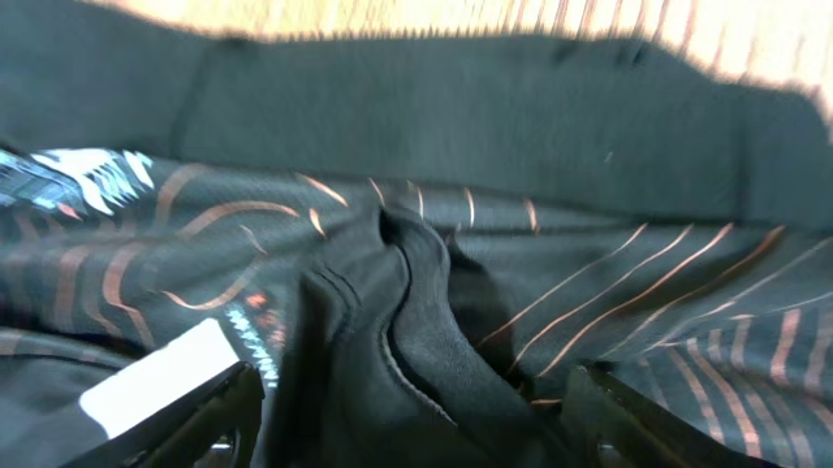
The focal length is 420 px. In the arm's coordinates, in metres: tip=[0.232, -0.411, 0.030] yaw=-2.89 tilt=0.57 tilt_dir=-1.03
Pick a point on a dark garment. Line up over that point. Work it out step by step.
Dark garment: pixel (430, 291)
Going straight down, the gripper lands at: (415, 382)
Offset right in the image ≈ 0.004 m
Offset up in the image ≈ 0.022 m
Image right, in the arm's axes = (cos(yaw), sin(yaw)) = (cos(-2.89), sin(-2.89)) = (-0.969, -0.249)
Image up, in the arm's axes = (-sin(yaw), cos(yaw)) = (0.249, -0.969)
Move = offset right × image right + offset up × image up = 0.004 × (-0.969, -0.249) + 0.022 × (0.249, -0.969) = (0.002, -0.022) m
New position = tip + move = (0.232, -0.411) + (0.002, -0.022) = (0.234, -0.433) m
Distance to move = √(0.002² + (-0.022)²) = 0.022 m
Already lined up (within 0.02 m)? 0.022 ≥ 0.02, so no
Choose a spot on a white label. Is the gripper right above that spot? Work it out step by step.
White label: pixel (177, 368)
Going straight down, the gripper lands at: (415, 382)
Offset right in the image ≈ -0.063 m
Offset up in the image ≈ 0.001 m
Image right, in the arm's axes = (cos(yaw), sin(yaw)) = (cos(-2.89), sin(-2.89)) = (-0.969, -0.249)
Image up, in the arm's axes = (-sin(yaw), cos(yaw)) = (0.249, -0.969)
Move = offset right × image right + offset up × image up = -0.063 × (-0.969, -0.249) + 0.001 × (0.249, -0.969) = (0.061, 0.015) m
New position = tip + move = (0.232, -0.411) + (0.061, 0.015) = (0.293, -0.396) m
Distance to move = √(0.061² + 0.015²) = 0.063 m
Lined up (within 0.02 m)? 0.063 ≥ 0.02, so no
